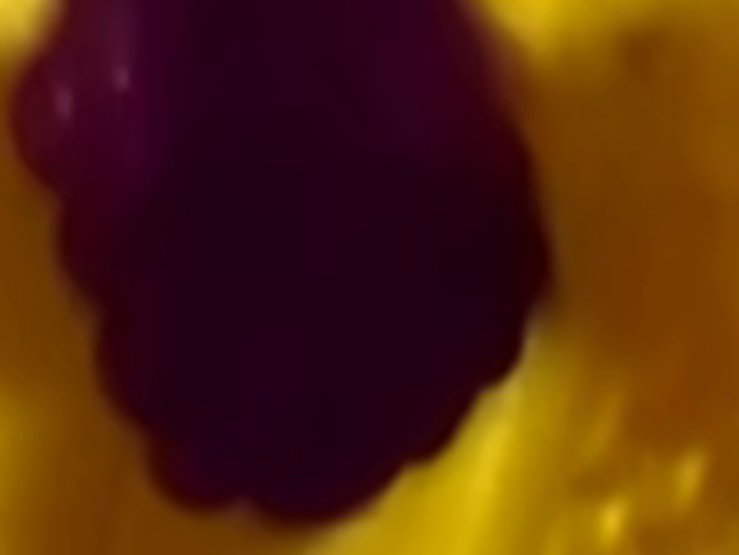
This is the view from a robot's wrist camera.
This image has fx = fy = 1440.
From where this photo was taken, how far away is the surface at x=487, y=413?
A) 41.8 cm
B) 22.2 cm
B

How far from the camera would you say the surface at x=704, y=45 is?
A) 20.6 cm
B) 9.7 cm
A

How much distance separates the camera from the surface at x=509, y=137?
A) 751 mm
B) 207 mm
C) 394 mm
B

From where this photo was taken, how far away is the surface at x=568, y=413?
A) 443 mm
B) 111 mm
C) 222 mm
C

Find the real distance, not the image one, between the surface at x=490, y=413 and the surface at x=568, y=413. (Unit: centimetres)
1.2 cm.

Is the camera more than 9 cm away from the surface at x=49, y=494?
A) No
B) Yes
B

